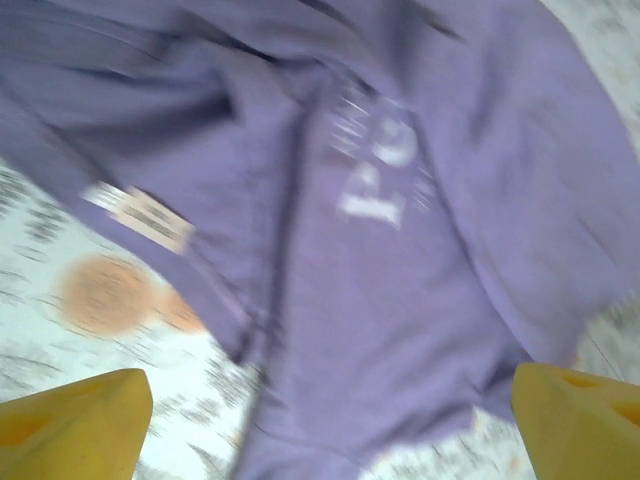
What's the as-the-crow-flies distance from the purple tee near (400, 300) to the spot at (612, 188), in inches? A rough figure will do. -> 10 in
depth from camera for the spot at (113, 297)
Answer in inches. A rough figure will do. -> 7 in
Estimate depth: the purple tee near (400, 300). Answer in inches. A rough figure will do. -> 11 in
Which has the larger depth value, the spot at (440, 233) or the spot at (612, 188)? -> The spot at (612, 188)
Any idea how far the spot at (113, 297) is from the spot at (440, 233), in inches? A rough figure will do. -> 8 in
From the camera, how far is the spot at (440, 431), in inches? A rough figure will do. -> 13 in
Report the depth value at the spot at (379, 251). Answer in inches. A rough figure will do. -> 10 in
